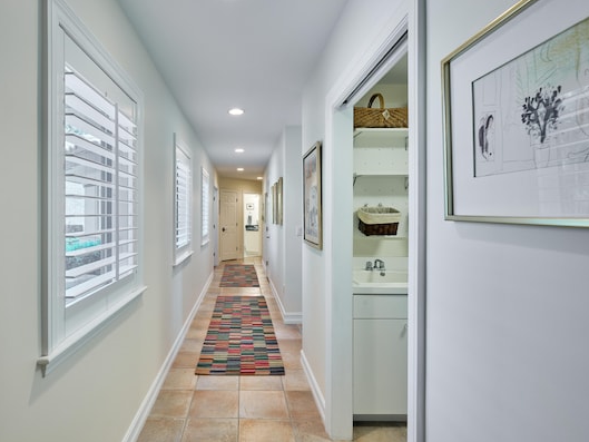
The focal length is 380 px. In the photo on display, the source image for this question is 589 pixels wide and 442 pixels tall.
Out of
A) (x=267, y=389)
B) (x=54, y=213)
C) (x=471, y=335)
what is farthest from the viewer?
(x=267, y=389)

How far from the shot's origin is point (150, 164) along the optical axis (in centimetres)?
268

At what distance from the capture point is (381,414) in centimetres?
242

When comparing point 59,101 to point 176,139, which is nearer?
point 59,101

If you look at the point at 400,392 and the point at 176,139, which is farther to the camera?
the point at 176,139

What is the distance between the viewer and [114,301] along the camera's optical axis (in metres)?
1.90

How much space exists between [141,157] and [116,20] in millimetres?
787

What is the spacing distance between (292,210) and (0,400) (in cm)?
400

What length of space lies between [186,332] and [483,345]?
393 centimetres

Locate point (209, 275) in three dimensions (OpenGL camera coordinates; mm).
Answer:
(-1681, -1078, -7442)

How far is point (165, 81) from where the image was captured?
3129 millimetres

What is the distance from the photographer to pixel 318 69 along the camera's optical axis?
269 centimetres

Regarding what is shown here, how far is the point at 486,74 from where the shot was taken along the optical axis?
2.69 feet

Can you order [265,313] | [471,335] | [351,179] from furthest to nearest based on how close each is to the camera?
[265,313] > [351,179] > [471,335]

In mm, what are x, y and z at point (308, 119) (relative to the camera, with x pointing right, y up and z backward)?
(119, 843, -3099)

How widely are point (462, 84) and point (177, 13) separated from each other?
5.71 feet

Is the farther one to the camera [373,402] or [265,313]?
[265,313]

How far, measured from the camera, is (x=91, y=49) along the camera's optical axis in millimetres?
1575

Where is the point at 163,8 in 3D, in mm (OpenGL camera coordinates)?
(-706, 1143, -1979)

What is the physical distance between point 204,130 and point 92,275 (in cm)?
360

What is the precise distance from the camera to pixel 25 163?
112 centimetres

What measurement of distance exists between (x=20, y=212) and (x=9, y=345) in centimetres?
38

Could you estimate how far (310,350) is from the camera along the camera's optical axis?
123 inches
